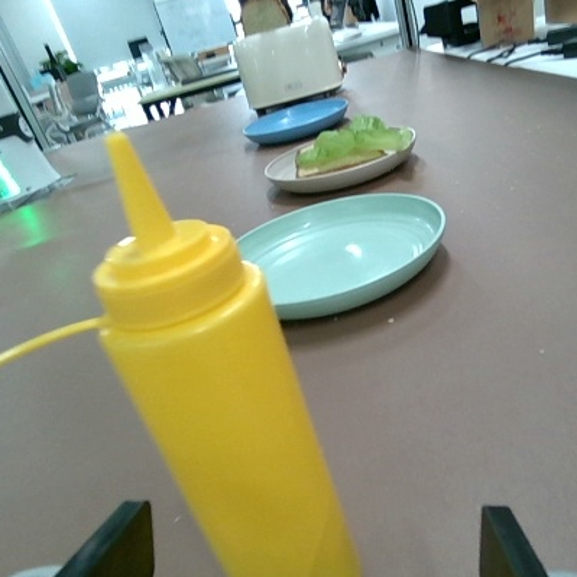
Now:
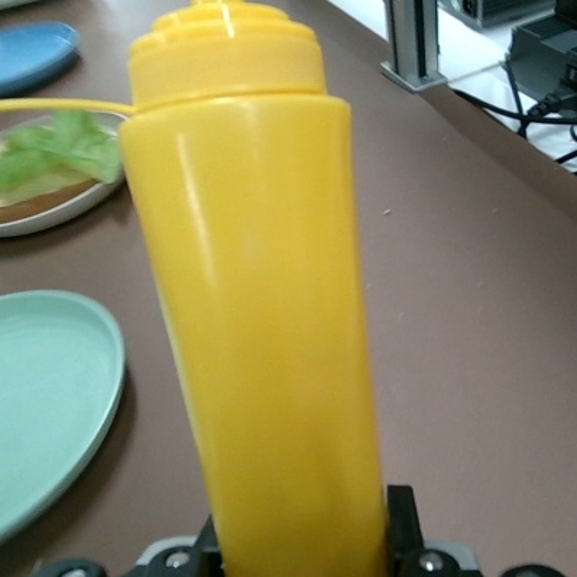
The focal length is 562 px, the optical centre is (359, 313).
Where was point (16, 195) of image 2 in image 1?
[328, 166]
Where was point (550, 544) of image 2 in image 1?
out of view
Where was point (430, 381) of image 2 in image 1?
out of view
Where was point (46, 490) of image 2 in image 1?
[404, 265]
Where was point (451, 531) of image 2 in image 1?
out of view
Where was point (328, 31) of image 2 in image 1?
[553, 85]
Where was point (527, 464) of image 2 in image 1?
out of view
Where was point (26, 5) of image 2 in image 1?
[298, 103]
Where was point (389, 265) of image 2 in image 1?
out of view
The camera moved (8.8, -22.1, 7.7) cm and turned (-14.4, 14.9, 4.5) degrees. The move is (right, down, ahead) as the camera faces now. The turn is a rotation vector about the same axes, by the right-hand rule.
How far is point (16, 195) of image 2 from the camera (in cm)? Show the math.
Same point in image 1: (328, 166)
Lens distortion: small
Corrected for the turn = (328, 166) rotated by (14.4, -14.9, -4.5) degrees = (143, -4)
Shift in y = -4 − 195 = -199 px
Pixels from centre = -4 − 313 = -317 px
Depth = (focal length × move down − pixels from centre × move ahead) ÷ shift = (562 × (-22.1) − (-317) × 7.7) ÷ (-199) = (-12420.2 − (-2440.9)) ÷ (-199) = -9979.3 ÷ (-199) = 50.1 cm
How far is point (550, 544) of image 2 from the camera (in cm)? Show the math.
Same point in image 1: out of view, so can't triangulate
Depth by eye ≈ 26.6 cm
